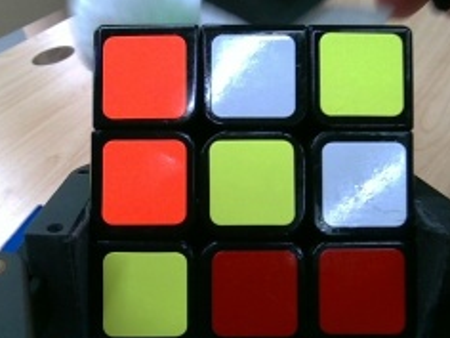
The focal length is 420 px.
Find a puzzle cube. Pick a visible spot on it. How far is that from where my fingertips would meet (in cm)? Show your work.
Where the fingertips would meet: at (231, 190), depth: about 11.2 cm
Puzzle cube: at (252, 184), depth: about 7.6 cm
Ahead = object depth - fingertip depth = 7.6 - 11.2 = -3.6 cm
Right of the fingertips: about 0.1 cm
Down from the fingertips: about -0.2 cm
Straight-line distance = sqrt(ahead^2 + right^2 + down^2) = sqrt((-3.6)^2 + 0.1^2 + (-0.2)^2) = 3.6 cm
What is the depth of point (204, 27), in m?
0.08
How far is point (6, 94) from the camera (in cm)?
40.8
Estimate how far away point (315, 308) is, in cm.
7.5
